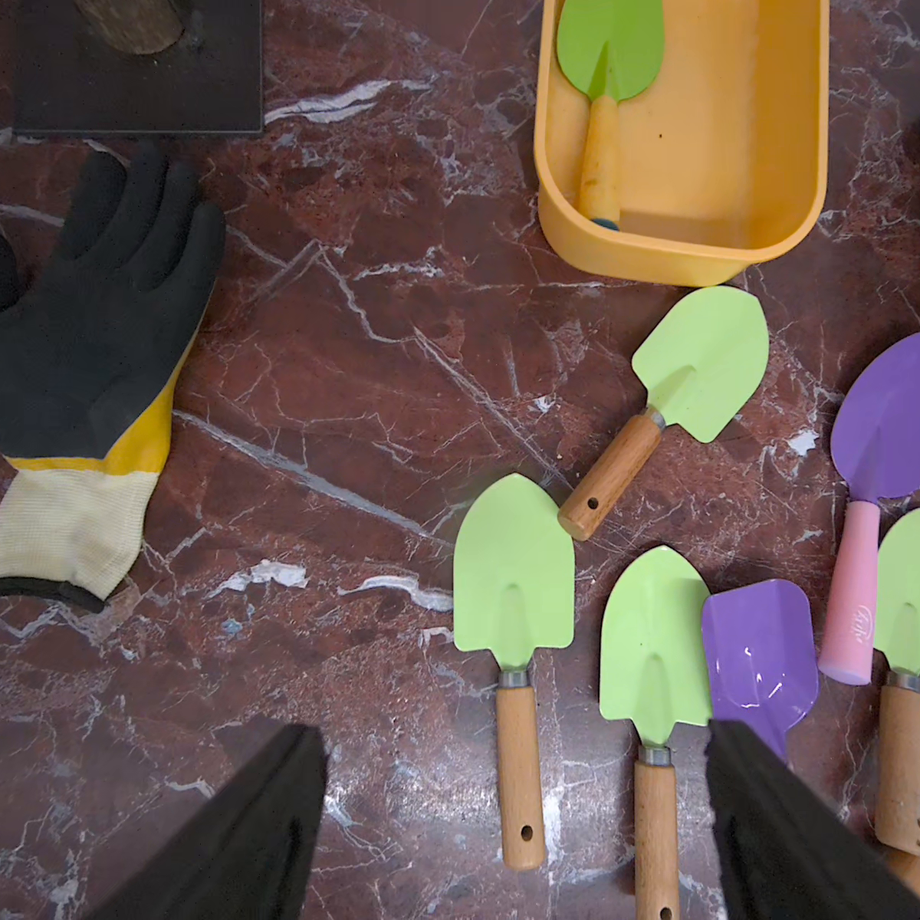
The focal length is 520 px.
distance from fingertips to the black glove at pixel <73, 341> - 30.6 cm.
